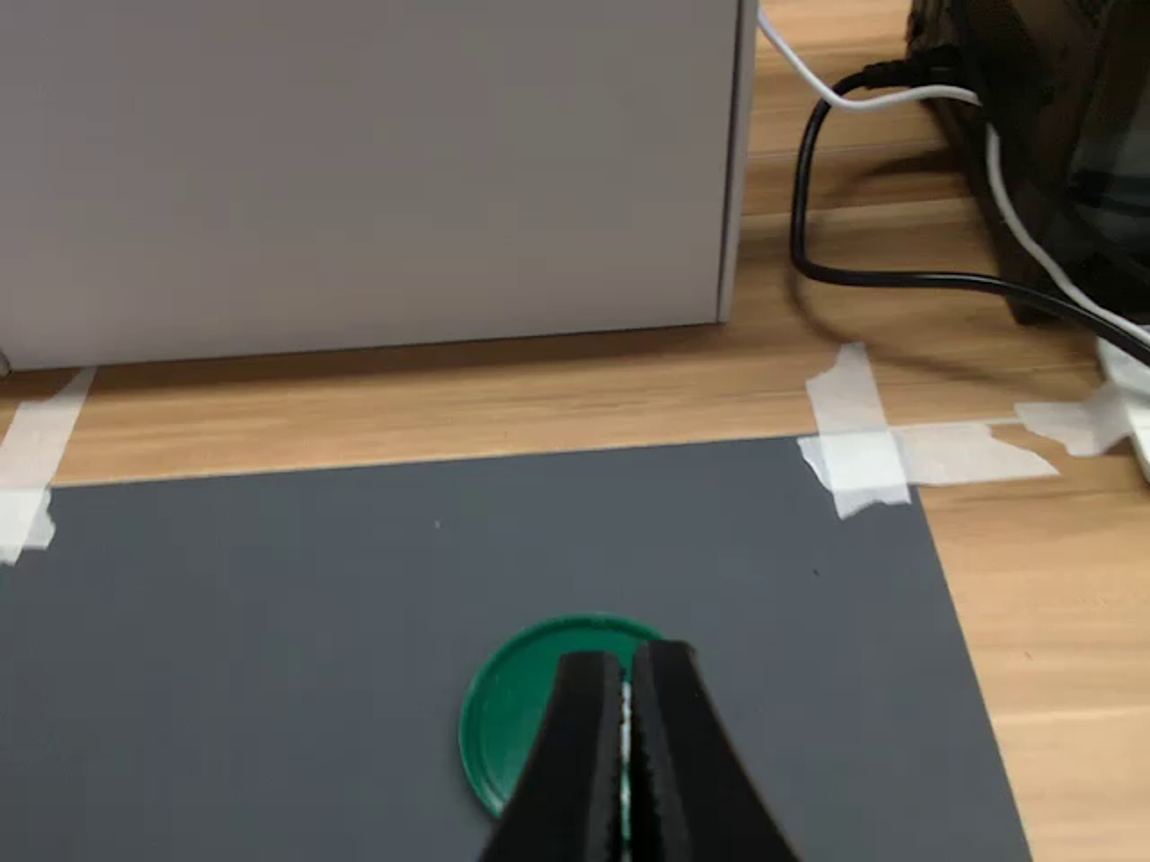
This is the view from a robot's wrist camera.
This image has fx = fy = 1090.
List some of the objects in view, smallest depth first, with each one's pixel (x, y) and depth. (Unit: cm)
green round lid: [504, 708]; 39.0 cm
dark gray mat: [274, 667]; 41.0 cm
black computer case: [1064, 83]; 43.9 cm
gray box: [184, 178]; 44.0 cm
white masking tape: [863, 460]; 46.1 cm
white masking tape: [1089, 428]; 46.7 cm
white cable: [1068, 286]; 47.2 cm
white masking tape: [36, 439]; 49.7 cm
white cable: [825, 92]; 55.2 cm

